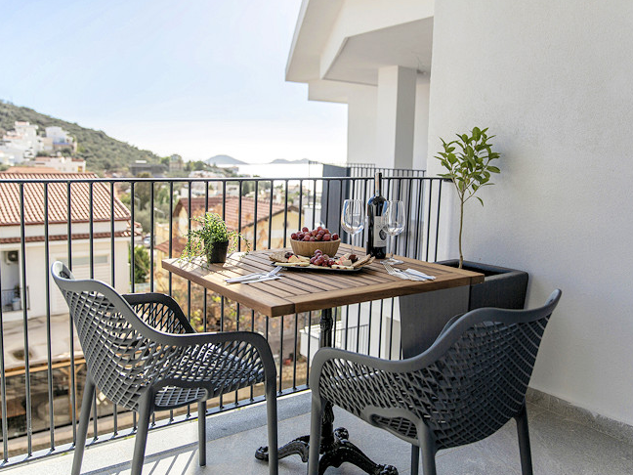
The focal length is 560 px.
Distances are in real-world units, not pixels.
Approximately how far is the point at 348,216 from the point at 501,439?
4.11 feet

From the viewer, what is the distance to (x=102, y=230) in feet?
59.2

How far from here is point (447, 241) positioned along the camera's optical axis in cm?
360

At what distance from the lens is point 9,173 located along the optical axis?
2271 centimetres

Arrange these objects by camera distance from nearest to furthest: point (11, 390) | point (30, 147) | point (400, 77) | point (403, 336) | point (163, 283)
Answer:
1. point (403, 336)
2. point (400, 77)
3. point (11, 390)
4. point (163, 283)
5. point (30, 147)

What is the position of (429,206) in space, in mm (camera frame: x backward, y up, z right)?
(-3609, 201, 736)

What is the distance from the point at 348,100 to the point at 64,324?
1138cm

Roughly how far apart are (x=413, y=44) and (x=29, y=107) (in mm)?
31299

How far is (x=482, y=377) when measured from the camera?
1.47m

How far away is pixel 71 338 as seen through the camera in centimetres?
212

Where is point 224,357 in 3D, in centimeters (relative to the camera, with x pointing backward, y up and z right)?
(-173, -37, -29)

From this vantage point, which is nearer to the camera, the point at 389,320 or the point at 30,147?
the point at 389,320

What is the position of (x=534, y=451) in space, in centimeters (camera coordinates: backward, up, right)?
(-243, -93, 96)

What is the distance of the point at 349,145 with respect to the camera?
14088 millimetres

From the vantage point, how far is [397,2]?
7222 mm

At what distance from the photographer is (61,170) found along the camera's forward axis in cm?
2674

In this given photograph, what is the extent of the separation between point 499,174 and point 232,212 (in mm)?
17376

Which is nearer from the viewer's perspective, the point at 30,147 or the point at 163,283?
the point at 163,283

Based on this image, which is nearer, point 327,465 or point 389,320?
point 327,465

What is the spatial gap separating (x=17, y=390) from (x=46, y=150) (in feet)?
57.9

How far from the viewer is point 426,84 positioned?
39.3 ft

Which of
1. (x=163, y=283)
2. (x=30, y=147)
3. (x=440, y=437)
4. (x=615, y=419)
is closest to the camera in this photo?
(x=440, y=437)

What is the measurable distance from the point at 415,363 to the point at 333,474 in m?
0.96
